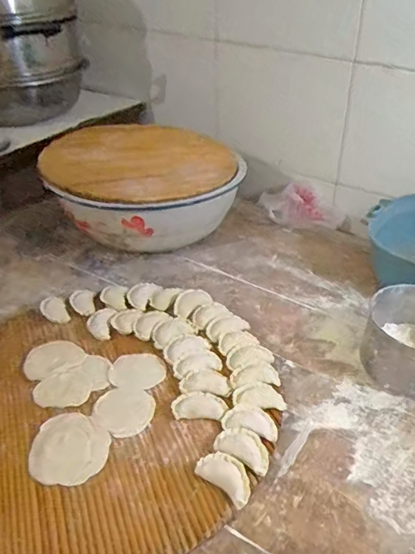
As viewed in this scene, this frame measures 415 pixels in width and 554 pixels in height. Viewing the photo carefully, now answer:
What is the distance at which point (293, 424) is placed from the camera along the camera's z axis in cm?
59.2

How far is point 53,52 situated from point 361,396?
880 mm

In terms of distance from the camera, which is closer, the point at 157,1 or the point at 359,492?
the point at 359,492

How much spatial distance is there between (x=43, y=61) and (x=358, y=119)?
2.089 feet

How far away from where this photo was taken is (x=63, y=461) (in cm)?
53.2

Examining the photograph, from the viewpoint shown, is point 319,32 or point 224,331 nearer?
point 224,331

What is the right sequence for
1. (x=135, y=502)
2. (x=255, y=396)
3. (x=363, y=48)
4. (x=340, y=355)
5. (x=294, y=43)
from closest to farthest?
(x=135, y=502)
(x=255, y=396)
(x=340, y=355)
(x=363, y=48)
(x=294, y=43)

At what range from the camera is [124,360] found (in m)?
0.665

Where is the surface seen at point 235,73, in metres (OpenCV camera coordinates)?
(0.066, -0.455, 1.105)

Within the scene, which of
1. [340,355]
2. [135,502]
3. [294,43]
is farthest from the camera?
[294,43]

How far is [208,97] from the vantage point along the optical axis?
3.739ft

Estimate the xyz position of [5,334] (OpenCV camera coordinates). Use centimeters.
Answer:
(-29.4, 8.7, 72.3)

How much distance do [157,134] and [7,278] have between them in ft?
1.342

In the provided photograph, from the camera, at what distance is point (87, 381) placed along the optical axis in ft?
2.057

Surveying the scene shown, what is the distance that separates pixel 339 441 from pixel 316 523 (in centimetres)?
11.0

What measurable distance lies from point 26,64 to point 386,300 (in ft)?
2.640

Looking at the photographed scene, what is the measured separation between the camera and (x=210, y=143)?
1007 mm

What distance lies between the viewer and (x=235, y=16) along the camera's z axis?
1056 mm

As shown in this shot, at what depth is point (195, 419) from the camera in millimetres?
577

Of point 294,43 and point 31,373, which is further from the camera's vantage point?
point 294,43

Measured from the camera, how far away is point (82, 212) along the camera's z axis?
0.825 metres

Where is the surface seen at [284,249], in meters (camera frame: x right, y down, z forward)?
(0.153, -0.052, 0.935)

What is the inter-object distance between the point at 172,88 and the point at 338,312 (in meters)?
0.744
